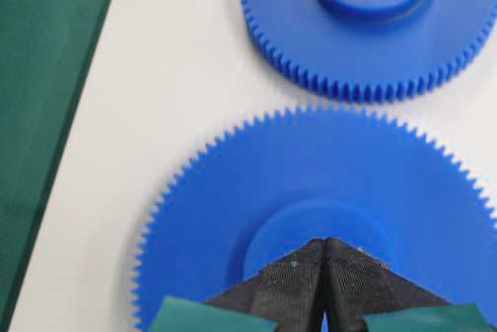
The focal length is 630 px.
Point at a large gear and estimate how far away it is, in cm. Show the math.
Location: (345, 49)
Edge pixels: (261, 51), (477, 51)
Apparent size = 477 - 261 = 216 px
Real size ≈ 9.5 cm
Depth = focal length × real size / apparent size = 630 × 9.5 / 216 = 27.7 cm
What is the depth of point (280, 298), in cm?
10.5
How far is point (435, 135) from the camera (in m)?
0.270
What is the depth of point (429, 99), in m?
0.277
